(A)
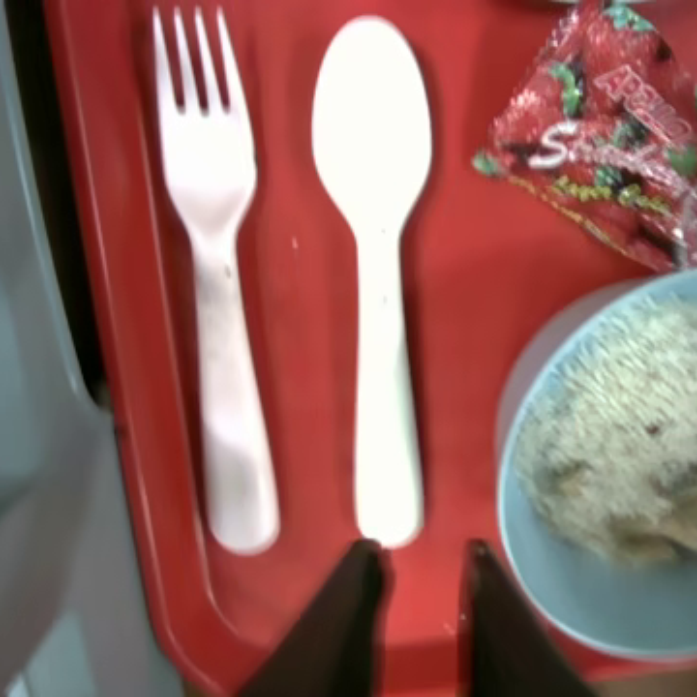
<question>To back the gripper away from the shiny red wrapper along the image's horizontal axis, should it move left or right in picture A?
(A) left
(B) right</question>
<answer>A</answer>
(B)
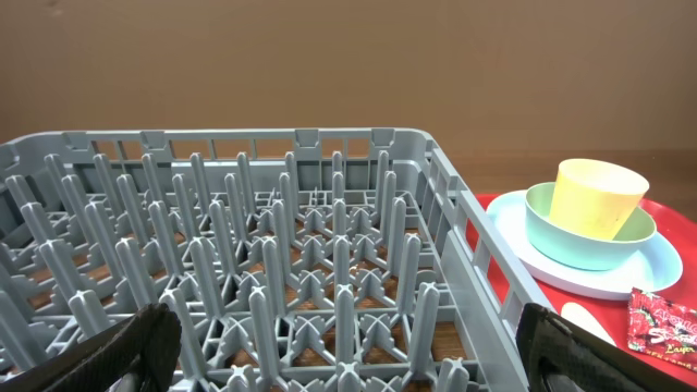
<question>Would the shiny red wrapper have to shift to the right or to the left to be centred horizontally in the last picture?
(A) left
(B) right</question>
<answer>A</answer>
